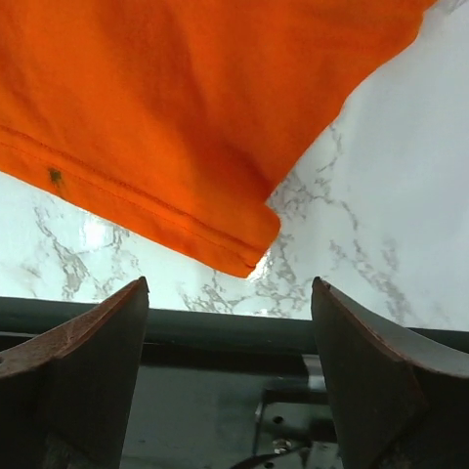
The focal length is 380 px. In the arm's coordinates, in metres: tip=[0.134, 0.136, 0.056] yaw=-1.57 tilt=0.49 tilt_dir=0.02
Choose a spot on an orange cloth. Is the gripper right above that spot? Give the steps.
Orange cloth: at (162, 114)
Going straight down, the gripper lands at: (230, 246)
Offset right in the picture ≈ -0.029 m
Offset up in the picture ≈ 0.062 m
Picture right, in the arm's axes = (cos(yaw), sin(yaw)) = (cos(-1.57), sin(-1.57)) = (0.001, -1.000)
Picture up, in the arm's axes = (-sin(yaw), cos(yaw)) = (1.000, 0.001)
Move = offset right × picture right + offset up × picture up = -0.029 × (0.001, -1.000) + 0.062 × (1.000, 0.001) = (0.062, 0.029) m
Goal = tip + move = (0.134, 0.136) + (0.062, 0.029) = (0.196, 0.165) m
Length of the move = √(0.062² + 0.029²) = 0.068 m
Lined up (within 0.02 m)? 0.068 ≥ 0.02, so no
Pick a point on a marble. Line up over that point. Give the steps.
Marble: at (412, 205)
Going straight down, the gripper lands at: (230, 246)
Offset right in the picture ≈ 0.090 m
Offset up in the picture ≈ 0.019 m
Picture right, in the arm's axes = (cos(yaw), sin(yaw)) = (cos(-1.57), sin(-1.57)) = (0.001, -1.000)
Picture up, in the arm's axes = (-sin(yaw), cos(yaw)) = (1.000, 0.001)
Move = offset right × picture right + offset up × picture up = 0.090 × (0.001, -1.000) + 0.019 × (1.000, 0.001) = (0.019, -0.090) m
Goal = tip + move = (0.134, 0.136) + (0.019, -0.090) = (0.153, 0.046) m
Length of the move = √(0.019² + (-0.090)²) = 0.092 m
Already lined up (within 0.02 m)? 0.092 ≥ 0.02, so no
